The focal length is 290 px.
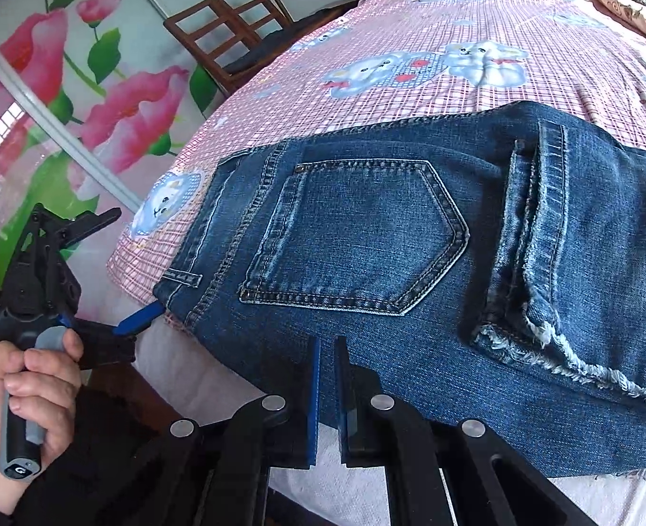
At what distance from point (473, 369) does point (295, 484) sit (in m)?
0.12

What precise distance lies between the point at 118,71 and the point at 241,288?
1.46 metres

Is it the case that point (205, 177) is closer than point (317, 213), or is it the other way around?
point (317, 213)

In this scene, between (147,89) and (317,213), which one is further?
(147,89)

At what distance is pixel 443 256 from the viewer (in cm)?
15.0

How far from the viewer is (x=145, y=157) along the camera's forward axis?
1126 mm

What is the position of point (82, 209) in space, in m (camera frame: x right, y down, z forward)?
(-1.001, -0.231, 0.899)

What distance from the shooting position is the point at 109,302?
0.33 meters

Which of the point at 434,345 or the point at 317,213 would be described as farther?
the point at 317,213

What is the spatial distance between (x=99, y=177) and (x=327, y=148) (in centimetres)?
123.0

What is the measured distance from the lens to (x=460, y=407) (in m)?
0.11

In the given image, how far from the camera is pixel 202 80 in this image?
1279 millimetres

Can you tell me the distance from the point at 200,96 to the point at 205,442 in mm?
1678

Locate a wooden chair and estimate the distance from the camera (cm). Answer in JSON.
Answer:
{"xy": [228, 32], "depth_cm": 111.0}

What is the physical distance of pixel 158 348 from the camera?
23.9cm

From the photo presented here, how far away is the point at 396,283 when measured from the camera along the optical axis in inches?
6.03

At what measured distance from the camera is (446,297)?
0.449 feet

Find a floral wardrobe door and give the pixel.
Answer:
(42, 98)

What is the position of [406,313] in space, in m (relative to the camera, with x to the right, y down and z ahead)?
(0.042, 0.025, 0.142)
